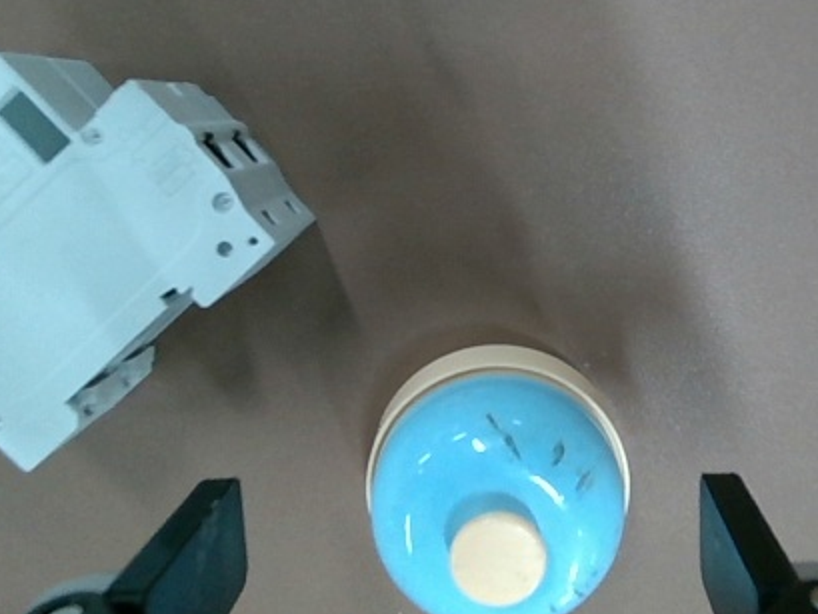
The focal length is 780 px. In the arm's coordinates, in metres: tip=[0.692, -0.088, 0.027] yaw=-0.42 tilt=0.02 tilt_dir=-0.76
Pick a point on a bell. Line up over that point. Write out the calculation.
Bell: pixel (501, 493)
Spot straight below the gripper: (471, 488)
Gap right in the image ≈ 0.006 m
Gap up in the image ≈ 0.001 m
Image right, in the arm's axes = (cos(yaw), sin(yaw)) = (cos(-0.42), sin(-0.42)) = (0.913, -0.408)
Image up, in the arm's axes = (-sin(yaw), cos(yaw)) = (0.408, 0.913)
Move = gap right × image right + gap up × image up = 0.006 × (0.913, -0.408) + 0.001 × (0.408, 0.913) = (0.006, -0.002) m
New position = tip + move = (0.692, -0.088) + (0.006, -0.002) = (0.698, -0.090) m
Length of the move = √(0.006² + (-0.002)²) = 0.006 m
Lined up before moving (within 0.02 m)? 0.006 < 0.02, so yes
